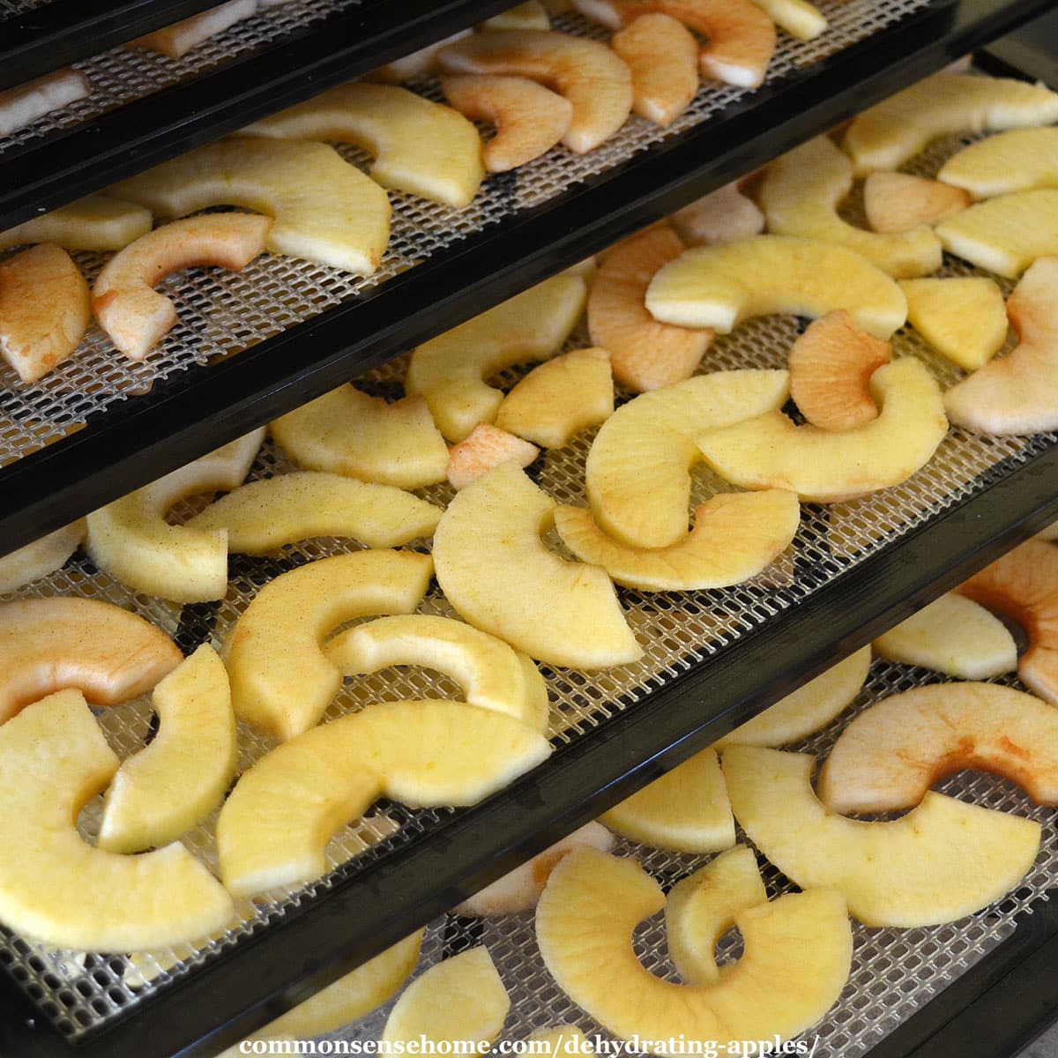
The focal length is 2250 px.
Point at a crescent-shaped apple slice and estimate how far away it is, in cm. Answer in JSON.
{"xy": [356, 778], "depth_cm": 45.6}
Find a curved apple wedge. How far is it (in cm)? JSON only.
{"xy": [878, 853], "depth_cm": 50.5}
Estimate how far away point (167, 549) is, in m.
0.49
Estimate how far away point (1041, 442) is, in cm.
54.4
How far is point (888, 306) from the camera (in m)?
0.56
